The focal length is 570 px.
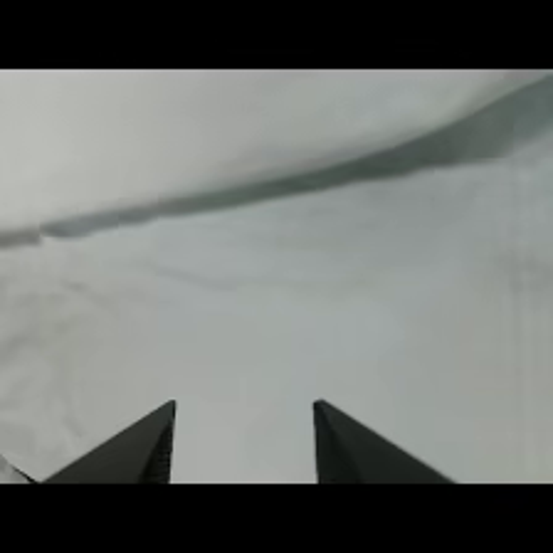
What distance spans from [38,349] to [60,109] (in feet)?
0.591

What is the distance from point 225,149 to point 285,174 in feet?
0.132

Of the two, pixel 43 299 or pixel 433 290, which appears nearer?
pixel 433 290

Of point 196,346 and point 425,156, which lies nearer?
point 425,156

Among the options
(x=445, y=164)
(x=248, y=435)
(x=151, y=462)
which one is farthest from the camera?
(x=248, y=435)

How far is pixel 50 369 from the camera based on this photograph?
0.435 meters

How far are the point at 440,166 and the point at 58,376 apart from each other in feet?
1.035

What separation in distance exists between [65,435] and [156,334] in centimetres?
14.0

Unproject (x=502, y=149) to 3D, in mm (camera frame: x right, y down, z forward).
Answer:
(102, -62, 221)

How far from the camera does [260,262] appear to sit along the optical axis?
0.991 feet

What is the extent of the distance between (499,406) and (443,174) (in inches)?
3.93

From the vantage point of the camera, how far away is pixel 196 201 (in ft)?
1.056

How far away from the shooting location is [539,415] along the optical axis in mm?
228

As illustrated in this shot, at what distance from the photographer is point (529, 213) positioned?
219 millimetres

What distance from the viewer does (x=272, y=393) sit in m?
0.308

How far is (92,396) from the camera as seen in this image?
40.8 centimetres

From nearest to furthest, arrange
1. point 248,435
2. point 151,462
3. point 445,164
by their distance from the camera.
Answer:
1. point 151,462
2. point 445,164
3. point 248,435

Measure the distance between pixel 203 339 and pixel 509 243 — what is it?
17.4cm

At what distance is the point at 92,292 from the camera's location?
0.390 m

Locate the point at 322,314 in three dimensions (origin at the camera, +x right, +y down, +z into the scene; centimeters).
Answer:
(4.1, 0.4, 28.4)

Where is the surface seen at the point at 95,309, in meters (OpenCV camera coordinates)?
(-0.100, 0.002, 0.391)

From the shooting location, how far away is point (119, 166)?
35.4cm

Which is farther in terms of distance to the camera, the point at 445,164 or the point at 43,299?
the point at 43,299
